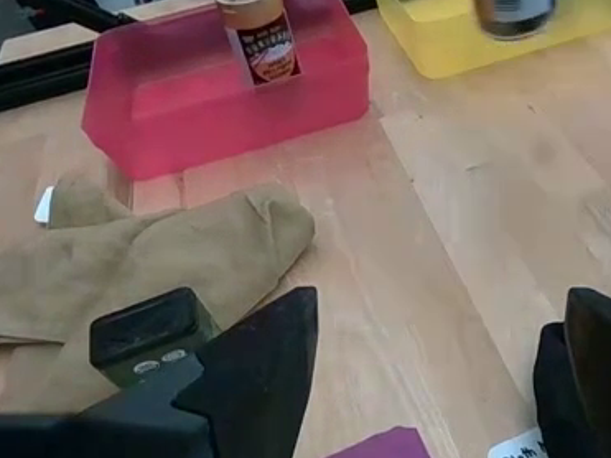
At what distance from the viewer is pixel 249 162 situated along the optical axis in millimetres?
504

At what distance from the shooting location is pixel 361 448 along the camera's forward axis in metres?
0.290

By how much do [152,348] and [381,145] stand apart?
269mm

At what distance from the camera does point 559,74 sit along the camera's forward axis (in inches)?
19.15

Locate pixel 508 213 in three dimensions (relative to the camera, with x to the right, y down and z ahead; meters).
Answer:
(0.156, -0.012, 0.393)

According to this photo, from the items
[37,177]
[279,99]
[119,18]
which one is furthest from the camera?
[119,18]

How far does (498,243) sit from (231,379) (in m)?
0.343

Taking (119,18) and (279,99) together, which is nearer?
(279,99)

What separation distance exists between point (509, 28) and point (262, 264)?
240 millimetres

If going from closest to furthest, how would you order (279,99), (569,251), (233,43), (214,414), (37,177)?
1. (214,414)
2. (569,251)
3. (279,99)
4. (233,43)
5. (37,177)

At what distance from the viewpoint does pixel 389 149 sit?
18.62 inches

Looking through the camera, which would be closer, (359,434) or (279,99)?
(359,434)

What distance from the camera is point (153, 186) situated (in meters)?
0.511

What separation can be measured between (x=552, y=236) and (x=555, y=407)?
0.503 feet

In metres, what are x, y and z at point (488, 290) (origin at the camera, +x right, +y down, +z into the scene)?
(0.126, 0.043, 0.354)

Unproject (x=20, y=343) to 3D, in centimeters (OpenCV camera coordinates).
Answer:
(-20.1, 8.2, 42.1)

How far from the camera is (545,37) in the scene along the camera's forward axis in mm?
509

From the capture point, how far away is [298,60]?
58.7 centimetres

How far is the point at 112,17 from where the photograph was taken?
627 mm

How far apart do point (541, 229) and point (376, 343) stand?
0.149 metres

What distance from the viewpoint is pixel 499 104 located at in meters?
0.478

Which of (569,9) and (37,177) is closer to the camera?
(569,9)

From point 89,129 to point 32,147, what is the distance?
0.495 ft
